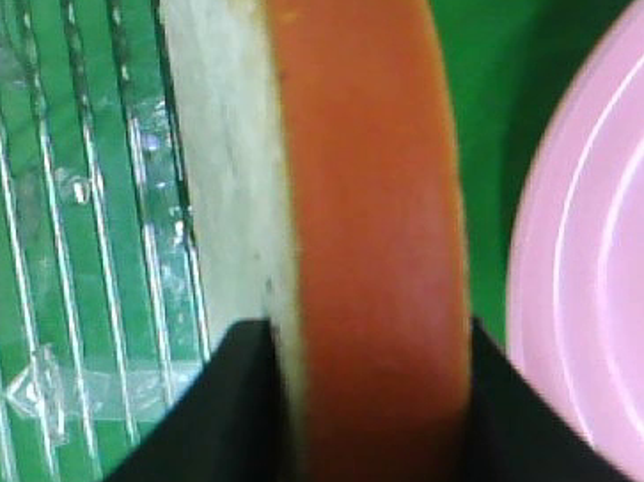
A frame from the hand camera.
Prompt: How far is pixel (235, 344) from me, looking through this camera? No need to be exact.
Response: About 11 cm

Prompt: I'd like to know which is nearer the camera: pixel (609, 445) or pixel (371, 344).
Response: Pixel (371, 344)

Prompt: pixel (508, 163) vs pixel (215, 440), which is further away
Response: Pixel (508, 163)

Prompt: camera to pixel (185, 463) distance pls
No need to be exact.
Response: About 8 cm

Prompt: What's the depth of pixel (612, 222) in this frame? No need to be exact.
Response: About 21 cm

